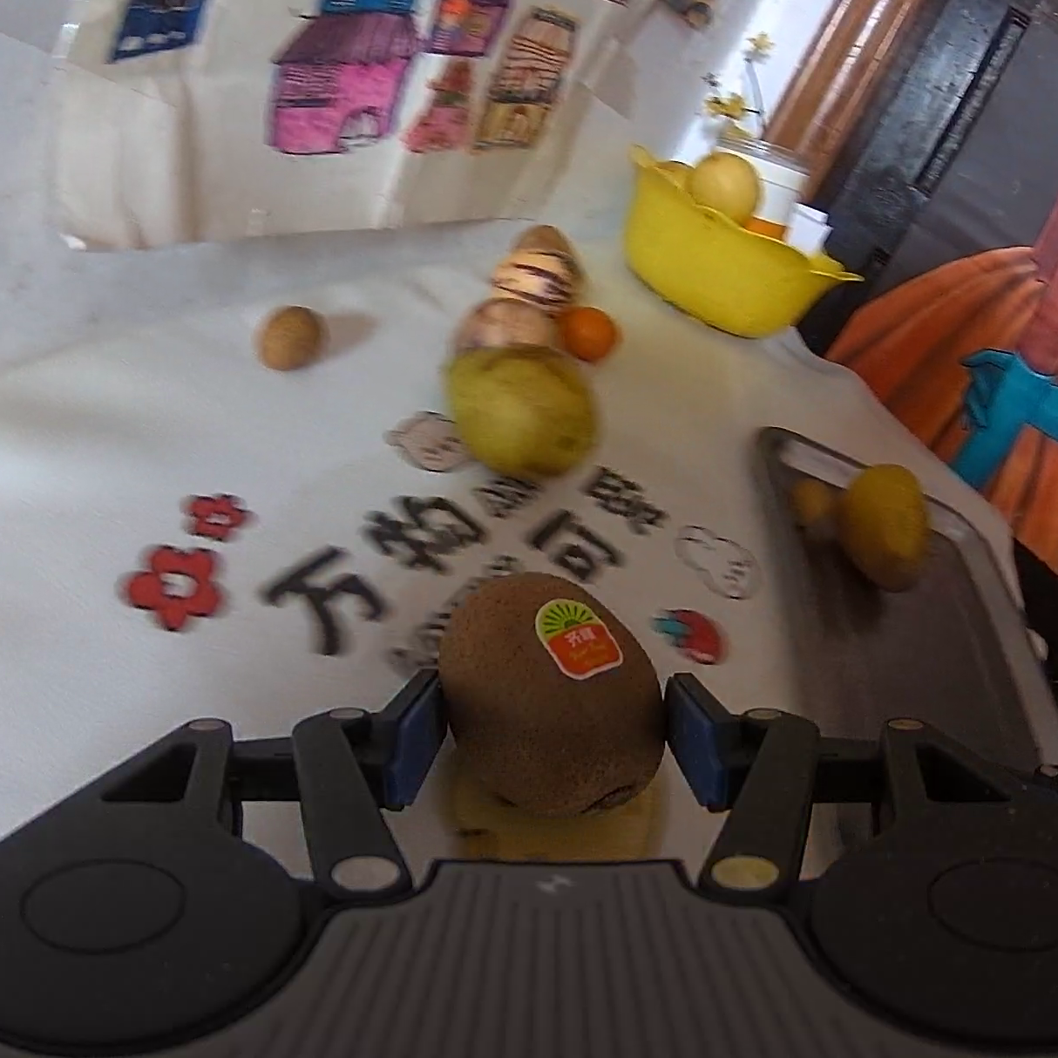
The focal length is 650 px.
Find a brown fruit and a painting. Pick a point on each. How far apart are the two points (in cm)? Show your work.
Brown fruit: pixel (560, 745), depth ≈ 12.5 cm
Painting: pixel (338, 88), depth ≈ 22.8 cm
Difference in the image plane ≈ 25.9 cm
Depth difference = 22.8 - 12.5 = 10.3 cm
Total distance = sqrt(difference in the image plane^2 + depth difference^2) = sqrt(25.9^2 + 10.3^2) = 27.9 cm
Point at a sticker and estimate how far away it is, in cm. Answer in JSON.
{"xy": [571, 631], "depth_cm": 13.8}
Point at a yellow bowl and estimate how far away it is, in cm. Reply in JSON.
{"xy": [749, 285], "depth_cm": 45.6}
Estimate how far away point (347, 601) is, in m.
0.19
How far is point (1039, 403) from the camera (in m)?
0.70
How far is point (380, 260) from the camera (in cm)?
33.8
